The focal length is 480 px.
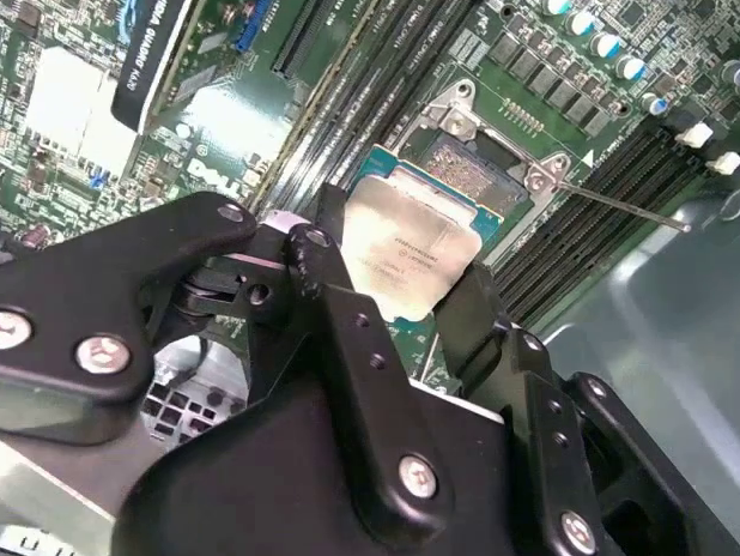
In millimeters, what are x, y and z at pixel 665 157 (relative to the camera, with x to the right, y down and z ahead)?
(131, -54, 209)

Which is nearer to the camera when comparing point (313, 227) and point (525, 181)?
point (313, 227)

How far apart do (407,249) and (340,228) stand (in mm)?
30

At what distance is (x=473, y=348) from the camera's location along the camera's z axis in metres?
0.133

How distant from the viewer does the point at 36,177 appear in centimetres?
22.7

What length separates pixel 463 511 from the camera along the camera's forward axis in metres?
0.071

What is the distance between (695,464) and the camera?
0.166 m

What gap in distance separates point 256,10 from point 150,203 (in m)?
0.106

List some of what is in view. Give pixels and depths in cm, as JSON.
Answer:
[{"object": "cpu", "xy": [406, 257], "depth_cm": 15.0}]

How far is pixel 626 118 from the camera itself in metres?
0.204

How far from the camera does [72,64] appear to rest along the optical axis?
193mm

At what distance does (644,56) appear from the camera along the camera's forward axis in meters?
0.191

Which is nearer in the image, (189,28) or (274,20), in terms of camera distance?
(189,28)

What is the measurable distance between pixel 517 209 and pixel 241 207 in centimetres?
15.7

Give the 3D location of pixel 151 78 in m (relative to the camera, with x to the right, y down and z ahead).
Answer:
(-0.063, -0.058, 0.135)

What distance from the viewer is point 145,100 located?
0.138 metres

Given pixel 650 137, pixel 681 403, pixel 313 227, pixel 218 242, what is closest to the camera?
pixel 218 242

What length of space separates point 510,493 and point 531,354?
0.147 feet
